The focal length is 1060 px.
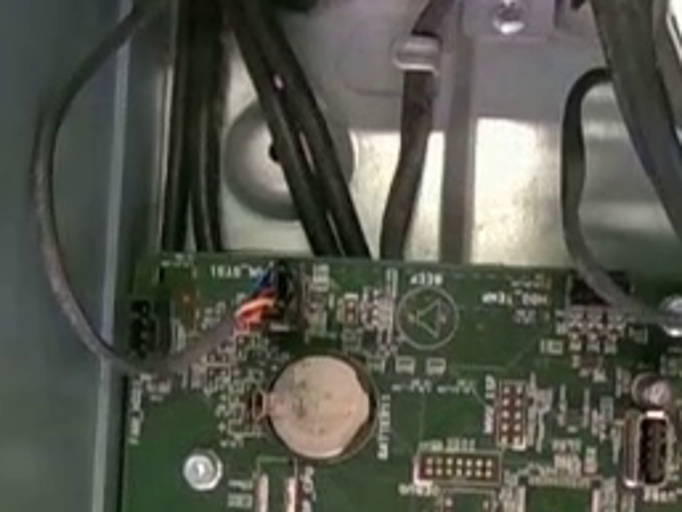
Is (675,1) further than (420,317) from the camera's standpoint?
No

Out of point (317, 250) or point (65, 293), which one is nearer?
point (65, 293)

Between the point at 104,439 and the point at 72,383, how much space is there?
1.7 cm

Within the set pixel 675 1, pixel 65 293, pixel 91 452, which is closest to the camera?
pixel 675 1

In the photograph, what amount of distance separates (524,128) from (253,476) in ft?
0.312

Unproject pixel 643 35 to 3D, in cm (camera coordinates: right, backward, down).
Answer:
(4.2, -14.5, -3.0)

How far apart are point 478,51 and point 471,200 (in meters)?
0.033

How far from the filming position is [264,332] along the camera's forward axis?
0.726 feet

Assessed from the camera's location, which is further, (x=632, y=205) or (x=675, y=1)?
(x=632, y=205)

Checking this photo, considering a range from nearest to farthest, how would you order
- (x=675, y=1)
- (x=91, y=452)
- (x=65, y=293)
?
(x=675, y=1)
(x=65, y=293)
(x=91, y=452)

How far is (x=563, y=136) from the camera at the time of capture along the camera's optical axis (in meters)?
0.231

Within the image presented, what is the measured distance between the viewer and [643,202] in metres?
0.227

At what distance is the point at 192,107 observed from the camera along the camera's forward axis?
245 mm

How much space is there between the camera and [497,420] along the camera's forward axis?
0.694ft

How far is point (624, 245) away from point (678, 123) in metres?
0.084

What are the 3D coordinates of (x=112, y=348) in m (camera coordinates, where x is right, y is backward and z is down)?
(-0.041, -0.198, 0.017)

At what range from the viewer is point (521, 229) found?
0.231 m

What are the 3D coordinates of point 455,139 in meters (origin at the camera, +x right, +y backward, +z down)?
(0.026, -0.237, -0.026)

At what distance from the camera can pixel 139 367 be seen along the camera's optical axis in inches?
8.02

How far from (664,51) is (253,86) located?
0.115 metres

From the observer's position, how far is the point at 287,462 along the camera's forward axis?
21.6 centimetres

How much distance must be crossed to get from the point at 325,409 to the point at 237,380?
0.021 metres

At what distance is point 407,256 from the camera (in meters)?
0.235
